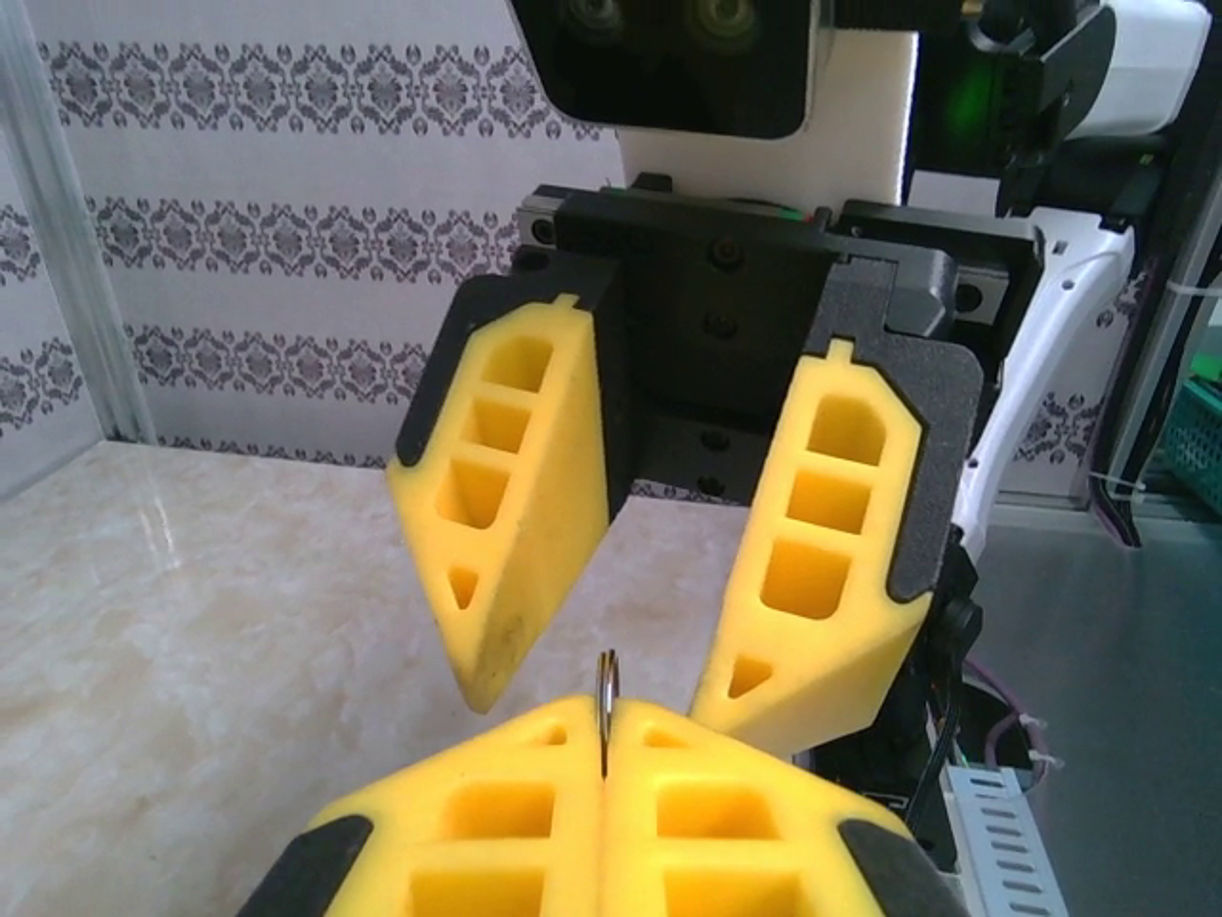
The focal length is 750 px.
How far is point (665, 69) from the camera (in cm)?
10.8
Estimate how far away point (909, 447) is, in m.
0.106
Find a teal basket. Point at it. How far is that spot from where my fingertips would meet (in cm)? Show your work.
Where the fingertips would meet: pixel (604, 739), depth ≈ 9.4 cm
Teal basket: pixel (1194, 428), depth ≈ 68.2 cm
Forward = object depth − fingertip depth = 68.2 − 9.4 = 58.8 cm
Right of the fingertips ≈ 54.7 cm
Down from the fingertips ≈ -6.7 cm
Straight-line distance = √(forward² + right² + down²) = √(58.8² + 54.7² + (-6.7)²) = 80.6 cm
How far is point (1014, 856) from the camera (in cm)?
39.2
